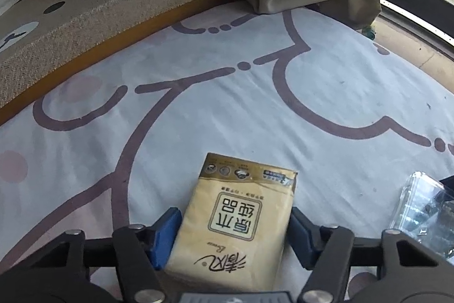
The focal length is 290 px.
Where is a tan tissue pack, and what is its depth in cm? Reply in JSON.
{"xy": [230, 238], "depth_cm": 13.2}
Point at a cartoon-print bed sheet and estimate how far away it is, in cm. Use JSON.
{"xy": [292, 90], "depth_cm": 23.6}
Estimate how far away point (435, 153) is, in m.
0.192
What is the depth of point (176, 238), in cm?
13.1
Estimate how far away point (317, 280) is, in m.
0.067
